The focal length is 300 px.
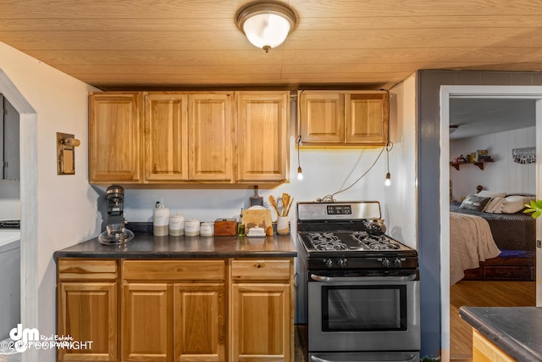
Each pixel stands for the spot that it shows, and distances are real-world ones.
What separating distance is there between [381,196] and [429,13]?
5.51ft

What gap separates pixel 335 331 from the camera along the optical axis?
6.56ft

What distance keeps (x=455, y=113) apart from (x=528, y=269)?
217 centimetres

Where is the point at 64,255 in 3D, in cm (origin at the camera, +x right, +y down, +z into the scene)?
(-140, 50, 204)

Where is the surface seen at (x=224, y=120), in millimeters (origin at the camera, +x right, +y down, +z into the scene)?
(-368, -480, 2406)

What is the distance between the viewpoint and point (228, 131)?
7.91ft

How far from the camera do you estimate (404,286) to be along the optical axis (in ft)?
6.54

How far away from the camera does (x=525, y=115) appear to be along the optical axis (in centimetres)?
378

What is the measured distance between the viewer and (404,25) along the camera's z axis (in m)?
1.49

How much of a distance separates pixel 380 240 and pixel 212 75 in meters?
1.79

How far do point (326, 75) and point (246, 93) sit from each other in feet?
2.06

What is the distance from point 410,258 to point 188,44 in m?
1.92

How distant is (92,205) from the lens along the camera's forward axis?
249 centimetres

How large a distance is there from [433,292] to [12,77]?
9.85 ft

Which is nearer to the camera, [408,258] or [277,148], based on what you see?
[408,258]

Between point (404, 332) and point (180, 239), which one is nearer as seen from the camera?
point (404, 332)

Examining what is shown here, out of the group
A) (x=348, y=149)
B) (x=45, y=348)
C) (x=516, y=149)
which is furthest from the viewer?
(x=516, y=149)

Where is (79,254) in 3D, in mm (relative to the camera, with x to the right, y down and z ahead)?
(-1298, 499, 2041)

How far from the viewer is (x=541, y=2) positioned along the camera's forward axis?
1296 mm

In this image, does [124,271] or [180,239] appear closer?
[124,271]

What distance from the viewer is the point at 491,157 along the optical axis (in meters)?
5.27

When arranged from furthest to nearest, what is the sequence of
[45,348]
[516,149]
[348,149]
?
1. [516,149]
2. [348,149]
3. [45,348]

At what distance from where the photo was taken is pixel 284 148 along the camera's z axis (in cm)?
240
